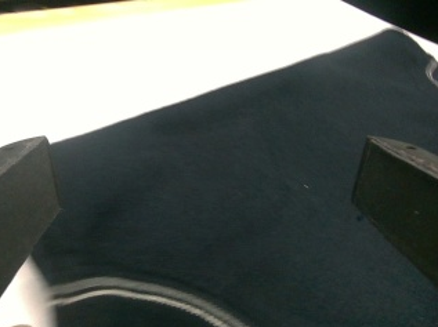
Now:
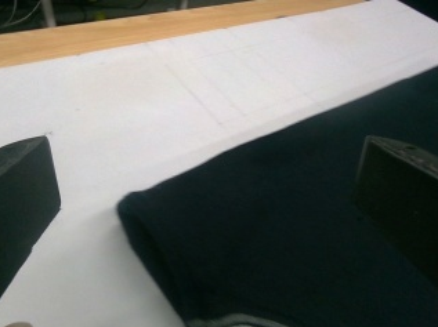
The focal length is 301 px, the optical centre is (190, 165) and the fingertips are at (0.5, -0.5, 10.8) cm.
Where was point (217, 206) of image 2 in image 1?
[109, 169]
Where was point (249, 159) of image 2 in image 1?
[151, 127]
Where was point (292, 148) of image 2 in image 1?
[199, 116]
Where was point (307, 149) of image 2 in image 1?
[216, 117]
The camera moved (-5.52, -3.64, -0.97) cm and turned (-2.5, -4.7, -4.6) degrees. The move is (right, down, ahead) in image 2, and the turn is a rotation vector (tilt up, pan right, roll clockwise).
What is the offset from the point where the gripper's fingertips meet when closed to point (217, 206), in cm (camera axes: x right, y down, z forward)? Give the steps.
Match in image 1: (109, 169)
Lens distortion: small
With the camera's turn undone = (109, 169) rotated by (2.5, 4.7, 4.6) degrees = (135, 151)
Shift in x = 135 - 217 = -82 px
Pixels from centre = 135 - 190 = -55 px
Depth = (focal length · move right - pixels from centre · move ahead) / shift = (301 · (-5.52) - (-55) · (-0.97)) / (-82) = (-1661.52 - 53.35) / (-82) = -1714.87 / (-82) = 20.9 cm
Right of the camera = (x - centre x) · depth / focal length = (217 - 190) · 20.9 / 301 = 1.9 cm
Down from the camera = (y - centre y) · depth / focal length = (206 - 165) · 20.9 / 301 = 2.8 cm
Offset = (right, down, depth) - fingertips = (1.9, 2.8, 20.9) - (0.5, -0.5, 10.8) = (1.4, 3.3, 10.1) cm
Would the fingertips close on that exact spot? no
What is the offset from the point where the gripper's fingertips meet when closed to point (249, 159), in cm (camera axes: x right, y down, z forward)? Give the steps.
Match in image 1: (151, 127)
Lens distortion: small
With the camera's turn undone = (151, 127) rotated by (2.5, 4.7, 4.6) degrees = (179, 112)
Shift in x = 179 - 249 = -70 px
Pixels from centre = 179 - 190 = -11 px
Depth = (focal length · move right - pixels from centre · move ahead) / shift = (301 · (-5.52) - (-11) · (-0.97)) / (-70) = (-1661.52 - 10.67) / (-70) = -1672.19 / (-70) = 23.9 cm
Right of the camera = (x - centre x) · depth / focal length = (249 - 190) · 23.9 / 301 = 4.7 cm
Down from the camera = (y - centre y) · depth / focal length = (159 - 165) · 23.9 / 301 = -0.5 cm
Offset = (right, down, depth) - fingertips = (4.7, -0.5, 23.9) - (0.5, -0.5, 10.8) = (4.2, 0.0, 13.1) cm
Would the fingertips close on that exact spot? no
